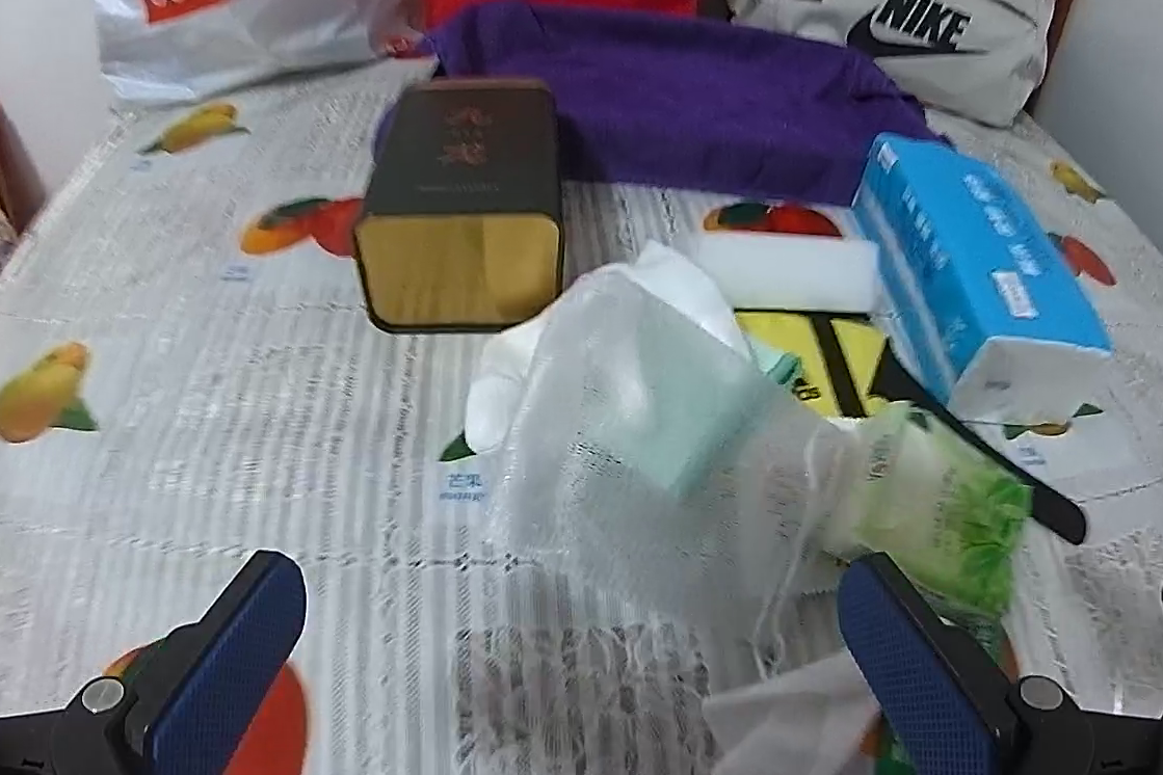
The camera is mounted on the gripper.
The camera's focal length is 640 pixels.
Please work out how wide the dark tin located at x=466, y=209 is. Give it in m. approx. 0.076 m
depth of the dark tin located at x=466, y=209
Give it in m. approx. 0.224 m
